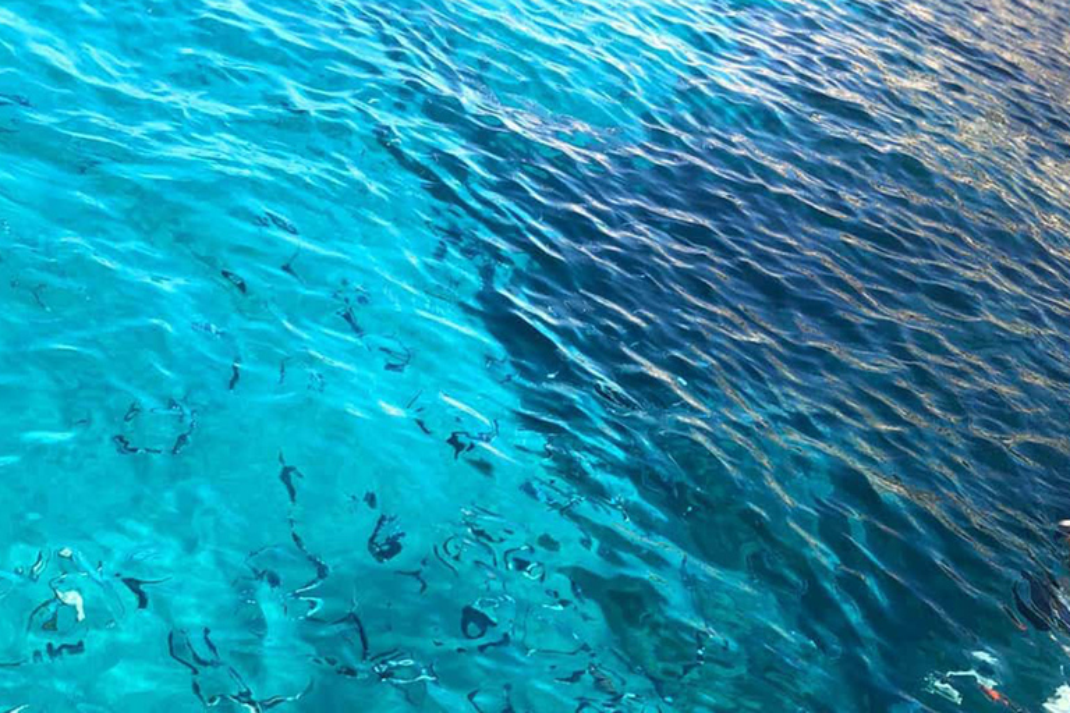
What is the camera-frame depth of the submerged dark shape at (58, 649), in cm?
644.9
